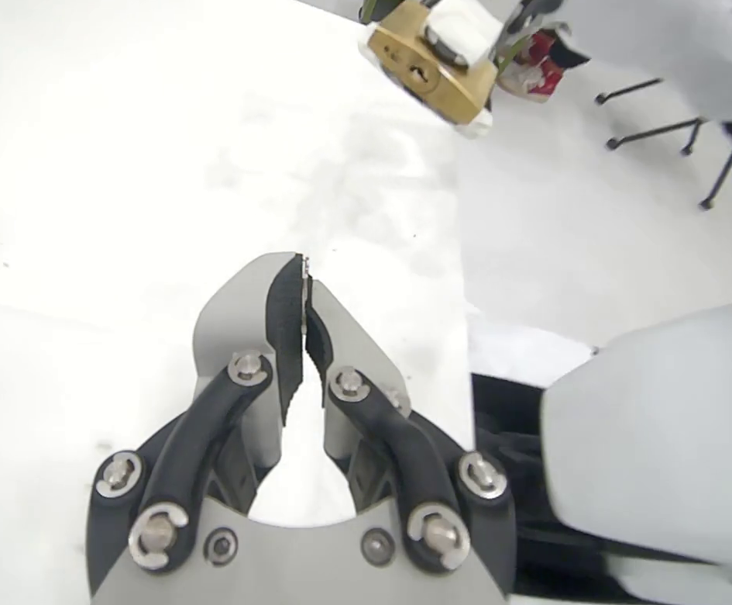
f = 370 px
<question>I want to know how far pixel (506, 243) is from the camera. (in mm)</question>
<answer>1431</answer>
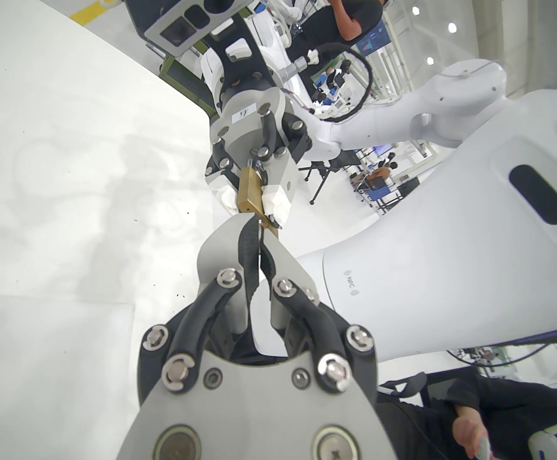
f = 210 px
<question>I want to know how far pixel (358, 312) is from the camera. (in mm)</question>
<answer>300</answer>
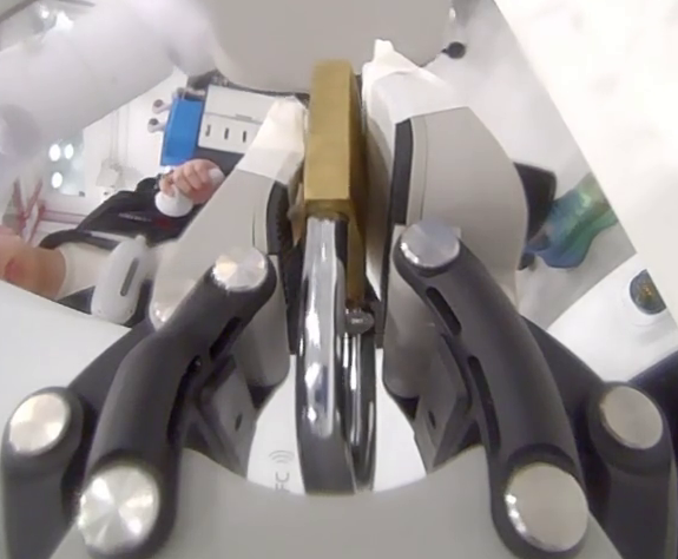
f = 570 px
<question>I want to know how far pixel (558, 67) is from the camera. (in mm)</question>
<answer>395</answer>
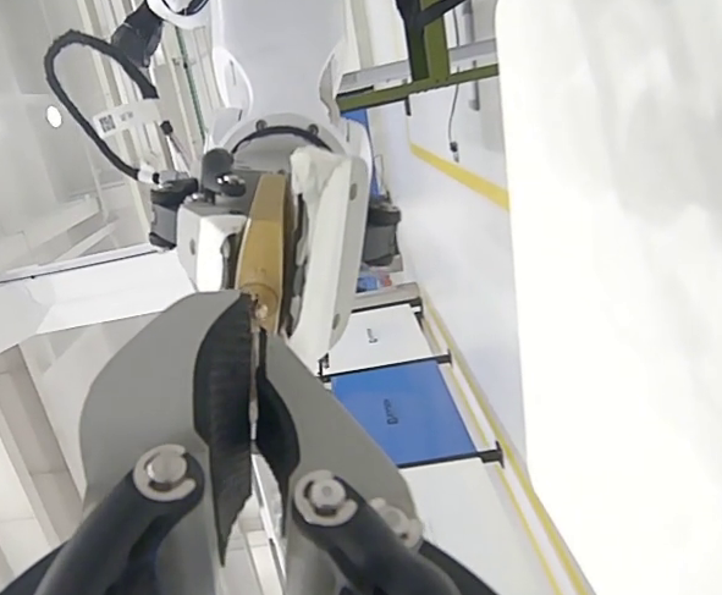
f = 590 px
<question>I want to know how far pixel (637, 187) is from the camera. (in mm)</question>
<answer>434</answer>
